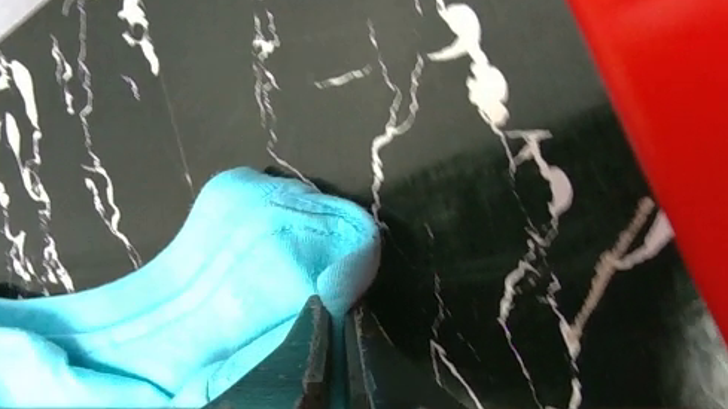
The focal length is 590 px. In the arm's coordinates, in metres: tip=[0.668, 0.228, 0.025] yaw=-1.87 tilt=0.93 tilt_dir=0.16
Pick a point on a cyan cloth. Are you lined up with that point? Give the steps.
Cyan cloth: pixel (219, 275)
Going straight down, the gripper lands at: (351, 308)
Offset right in the image: about -0.039 m
Offset up in the image: about 0.007 m
Image right, in the arm's axes = (cos(yaw), sin(yaw)) = (cos(-1.87), sin(-1.87)) = (-0.295, -0.956)
Image up, in the arm's axes = (-sin(yaw), cos(yaw)) = (0.956, -0.295)
Move = offset right * image right + offset up * image up = -0.039 * (-0.295, -0.956) + 0.007 * (0.956, -0.295) = (0.018, 0.035) m
Target = tip + move = (0.668, 0.228) + (0.018, 0.035) = (0.686, 0.263) m
Distance to move = sqrt(0.018^2 + 0.035^2) = 0.039 m
Lined up (within 0.02 m)? 0.039 >= 0.02, so no
